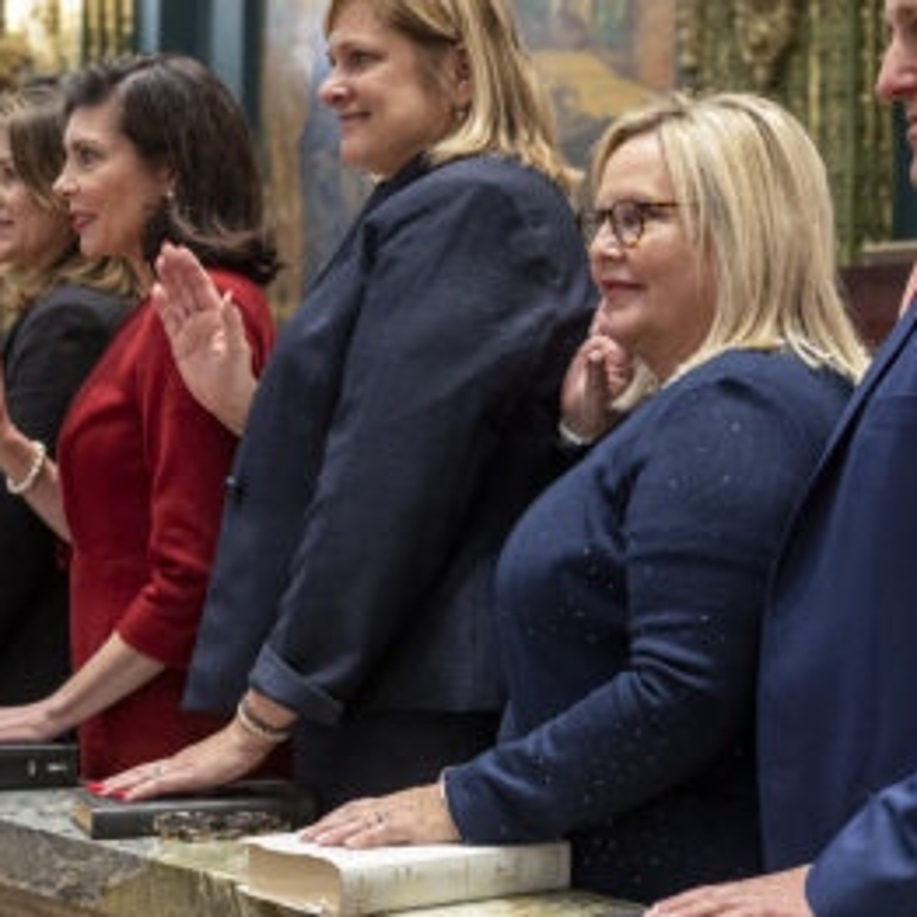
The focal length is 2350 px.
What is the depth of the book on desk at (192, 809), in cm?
263.5
